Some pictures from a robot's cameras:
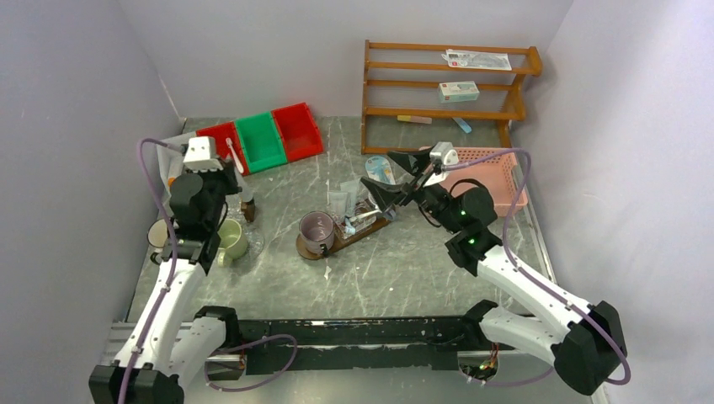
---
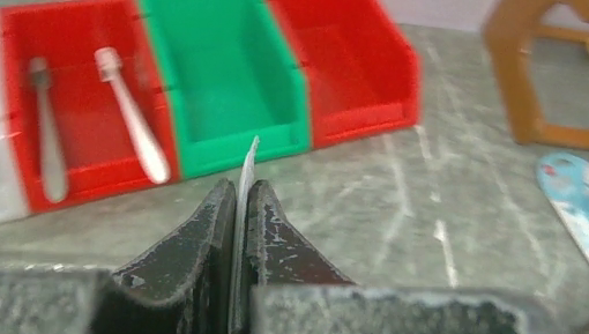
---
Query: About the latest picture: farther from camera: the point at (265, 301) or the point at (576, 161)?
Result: The point at (576, 161).
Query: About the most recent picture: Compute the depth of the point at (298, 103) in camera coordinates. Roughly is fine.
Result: Approx. 0.44m.
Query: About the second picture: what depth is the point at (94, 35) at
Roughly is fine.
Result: Approx. 0.46m.
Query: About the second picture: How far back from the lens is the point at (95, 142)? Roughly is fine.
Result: Approx. 0.45m.
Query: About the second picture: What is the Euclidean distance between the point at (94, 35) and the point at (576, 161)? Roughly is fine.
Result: Approx. 0.52m.
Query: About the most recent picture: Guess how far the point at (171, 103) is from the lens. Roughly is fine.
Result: Approx. 0.39m.
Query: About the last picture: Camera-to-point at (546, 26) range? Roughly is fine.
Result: Approx. 0.63m.
